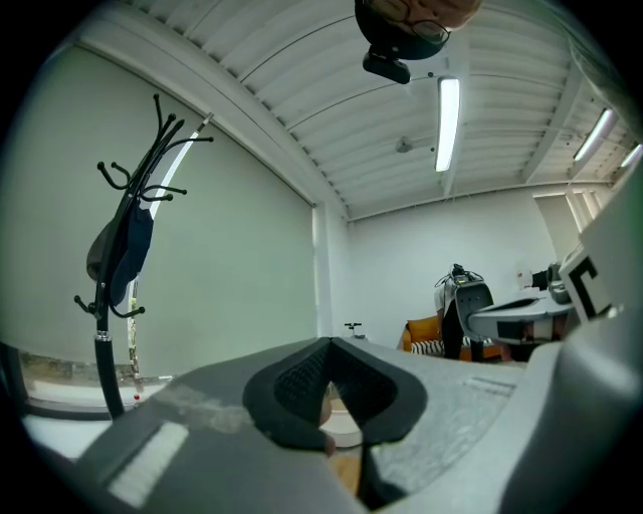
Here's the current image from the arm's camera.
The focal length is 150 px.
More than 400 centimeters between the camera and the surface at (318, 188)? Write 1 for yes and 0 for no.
0
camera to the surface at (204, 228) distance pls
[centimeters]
85.1 centimeters
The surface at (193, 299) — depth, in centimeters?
72.4 centimeters
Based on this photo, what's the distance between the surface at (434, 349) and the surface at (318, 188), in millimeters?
2660 millimeters
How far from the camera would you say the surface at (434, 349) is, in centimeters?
150.8 centimeters
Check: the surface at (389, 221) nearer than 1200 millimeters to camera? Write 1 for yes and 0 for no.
0
